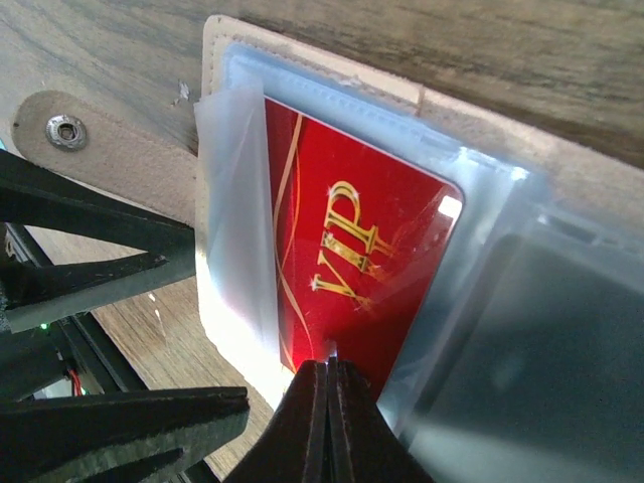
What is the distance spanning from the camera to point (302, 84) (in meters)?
0.07

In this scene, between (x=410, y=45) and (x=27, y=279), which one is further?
(x=27, y=279)

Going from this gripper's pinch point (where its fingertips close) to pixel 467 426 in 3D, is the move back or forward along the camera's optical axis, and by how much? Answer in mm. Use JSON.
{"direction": "back", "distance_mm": 23}

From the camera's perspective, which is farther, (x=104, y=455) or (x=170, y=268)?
(x=170, y=268)

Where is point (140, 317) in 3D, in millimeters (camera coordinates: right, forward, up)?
(-97, 210, -41)

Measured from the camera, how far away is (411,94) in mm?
64

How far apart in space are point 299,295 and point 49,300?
0.08m

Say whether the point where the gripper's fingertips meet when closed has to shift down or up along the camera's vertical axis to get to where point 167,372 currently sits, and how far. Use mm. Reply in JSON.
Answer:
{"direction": "down", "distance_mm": 36}

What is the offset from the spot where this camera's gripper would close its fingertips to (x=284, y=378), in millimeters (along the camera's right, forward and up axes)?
(-12, 16, -4)

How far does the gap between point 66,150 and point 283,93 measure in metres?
0.07

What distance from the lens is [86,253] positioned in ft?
0.80

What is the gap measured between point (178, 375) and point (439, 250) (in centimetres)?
17.5

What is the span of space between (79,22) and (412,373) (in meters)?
0.17

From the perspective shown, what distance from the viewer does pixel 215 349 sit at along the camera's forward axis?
0.513ft

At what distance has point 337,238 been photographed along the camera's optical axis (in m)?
0.08

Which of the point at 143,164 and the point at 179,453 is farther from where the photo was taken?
the point at 143,164

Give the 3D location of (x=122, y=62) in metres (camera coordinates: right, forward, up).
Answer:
(-0.068, 0.134, 0.061)

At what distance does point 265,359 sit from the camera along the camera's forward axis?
0.12 m

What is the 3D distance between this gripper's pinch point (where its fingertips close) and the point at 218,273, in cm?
4.7

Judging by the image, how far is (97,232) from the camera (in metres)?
0.11

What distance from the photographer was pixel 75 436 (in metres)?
0.07

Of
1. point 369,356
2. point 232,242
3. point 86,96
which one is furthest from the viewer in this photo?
point 86,96

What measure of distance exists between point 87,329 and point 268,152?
0.31m

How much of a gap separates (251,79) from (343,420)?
2.76 inches

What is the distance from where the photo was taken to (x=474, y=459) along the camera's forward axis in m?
0.07

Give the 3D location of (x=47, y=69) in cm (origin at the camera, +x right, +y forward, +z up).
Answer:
(-13.0, 18.5, 8.2)

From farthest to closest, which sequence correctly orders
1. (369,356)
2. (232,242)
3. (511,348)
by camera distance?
(232,242) → (369,356) → (511,348)
